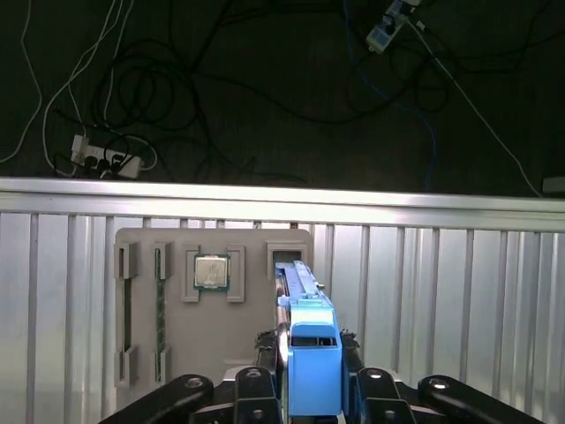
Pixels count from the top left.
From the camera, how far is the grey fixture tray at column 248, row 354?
375 mm
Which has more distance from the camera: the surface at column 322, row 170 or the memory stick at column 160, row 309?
the surface at column 322, row 170
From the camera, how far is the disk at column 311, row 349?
133 mm
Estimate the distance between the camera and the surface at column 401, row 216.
387 mm
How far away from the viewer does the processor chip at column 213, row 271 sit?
360 mm
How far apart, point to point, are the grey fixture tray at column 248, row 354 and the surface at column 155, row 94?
1069 mm
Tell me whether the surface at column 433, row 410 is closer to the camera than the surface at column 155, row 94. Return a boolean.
true
